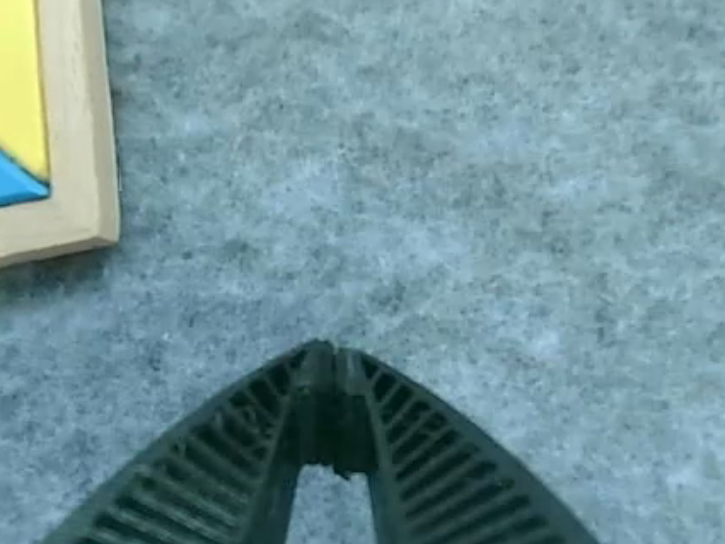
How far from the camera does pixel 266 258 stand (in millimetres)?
147

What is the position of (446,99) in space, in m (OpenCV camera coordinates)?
(0.016, -0.033, 0.145)

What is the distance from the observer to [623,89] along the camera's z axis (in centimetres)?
14.0

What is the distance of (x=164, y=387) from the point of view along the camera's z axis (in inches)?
5.79

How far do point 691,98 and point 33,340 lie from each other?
0.133 metres

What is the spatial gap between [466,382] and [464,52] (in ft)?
0.206

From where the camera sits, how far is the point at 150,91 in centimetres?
15.6

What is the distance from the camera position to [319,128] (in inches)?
5.86

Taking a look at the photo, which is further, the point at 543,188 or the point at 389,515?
the point at 543,188

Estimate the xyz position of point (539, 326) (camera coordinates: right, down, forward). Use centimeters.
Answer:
(3.2, 1.0, 13.8)

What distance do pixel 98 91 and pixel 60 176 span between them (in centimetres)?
1.8

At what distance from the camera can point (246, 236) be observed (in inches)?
5.85

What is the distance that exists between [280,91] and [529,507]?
0.094m

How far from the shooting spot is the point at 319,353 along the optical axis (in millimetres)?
124

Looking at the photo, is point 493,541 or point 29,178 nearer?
point 493,541

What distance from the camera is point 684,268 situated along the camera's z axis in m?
0.135

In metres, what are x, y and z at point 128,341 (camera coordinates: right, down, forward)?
(-0.044, 0.013, 0.150)

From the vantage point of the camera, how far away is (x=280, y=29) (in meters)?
0.153

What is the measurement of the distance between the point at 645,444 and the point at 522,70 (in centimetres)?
7.1

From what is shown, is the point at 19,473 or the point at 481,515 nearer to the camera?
the point at 481,515

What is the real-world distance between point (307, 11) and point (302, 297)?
58mm
